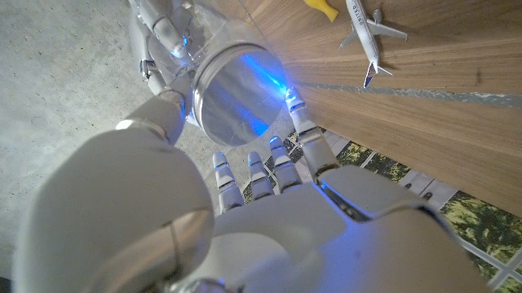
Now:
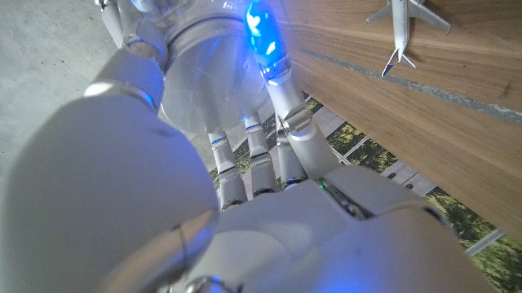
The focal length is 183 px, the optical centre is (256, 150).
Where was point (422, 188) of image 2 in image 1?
[443, 194]
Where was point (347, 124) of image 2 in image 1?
[351, 143]
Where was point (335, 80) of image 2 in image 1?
[330, 103]
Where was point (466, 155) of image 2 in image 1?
[473, 149]
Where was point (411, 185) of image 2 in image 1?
[430, 194]
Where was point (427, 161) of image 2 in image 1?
[439, 164]
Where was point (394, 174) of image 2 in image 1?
[409, 184]
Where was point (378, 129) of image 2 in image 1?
[382, 142]
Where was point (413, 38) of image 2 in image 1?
[384, 51]
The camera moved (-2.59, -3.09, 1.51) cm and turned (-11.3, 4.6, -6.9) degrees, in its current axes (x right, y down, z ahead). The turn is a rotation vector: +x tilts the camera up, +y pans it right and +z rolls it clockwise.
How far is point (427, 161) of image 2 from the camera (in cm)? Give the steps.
Same point in image 1: (439, 164)
Lens distortion: small
Corrected for the turn = (439, 164) rotated by (11.3, -4.6, 6.9) degrees = (410, 148)
Parallax in x = 410 − 427 = -17 px
Pixels from centre = 410 − 256 = 154 px
Depth = (focal length × move right − pixels from centre × move ahead) ÷ parallax = (183 × (-2.59) − 154 × 1.51) ÷ (-17) = (-473.97 − 232.54) ÷ (-17) = -706.51 ÷ (-17) = 41.6 cm
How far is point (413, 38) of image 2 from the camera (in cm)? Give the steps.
Same point in image 1: (384, 51)
Lens distortion: small, but non-square pixels can throw off triangulation
Estimated depth ≈ 27.2 cm
